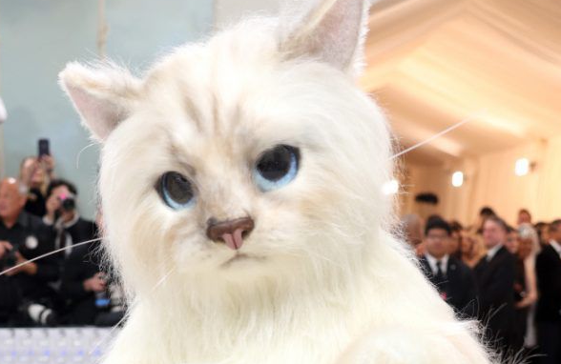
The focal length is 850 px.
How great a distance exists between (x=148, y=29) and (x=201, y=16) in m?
0.41

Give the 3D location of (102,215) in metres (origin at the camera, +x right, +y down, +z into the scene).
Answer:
(-0.28, 0.05, 1.35)

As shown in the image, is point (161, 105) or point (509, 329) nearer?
point (161, 105)

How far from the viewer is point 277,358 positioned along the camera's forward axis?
1.20m

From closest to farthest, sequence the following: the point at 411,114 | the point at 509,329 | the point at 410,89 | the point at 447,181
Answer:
the point at 411,114, the point at 509,329, the point at 410,89, the point at 447,181

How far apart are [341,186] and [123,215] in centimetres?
32

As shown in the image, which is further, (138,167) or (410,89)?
(410,89)

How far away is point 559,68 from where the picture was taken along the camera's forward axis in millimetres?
6642

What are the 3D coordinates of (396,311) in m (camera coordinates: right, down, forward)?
(0.17, 0.18, 1.22)

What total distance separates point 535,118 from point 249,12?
7815mm

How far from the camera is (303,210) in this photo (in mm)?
1152

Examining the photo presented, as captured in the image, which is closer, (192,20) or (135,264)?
(135,264)

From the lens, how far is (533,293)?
20.9 feet

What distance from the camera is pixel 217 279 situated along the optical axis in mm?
1173

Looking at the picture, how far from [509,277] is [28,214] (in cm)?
312

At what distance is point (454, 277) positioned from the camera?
189 inches

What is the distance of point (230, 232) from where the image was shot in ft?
3.62

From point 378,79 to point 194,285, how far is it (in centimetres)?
664

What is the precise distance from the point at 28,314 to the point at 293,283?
301cm

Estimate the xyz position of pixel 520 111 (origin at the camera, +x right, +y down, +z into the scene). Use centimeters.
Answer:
(222, -65, 796)

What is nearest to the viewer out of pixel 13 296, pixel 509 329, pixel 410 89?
pixel 13 296

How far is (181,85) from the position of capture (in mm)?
1234

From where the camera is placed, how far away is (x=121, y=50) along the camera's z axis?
6374mm
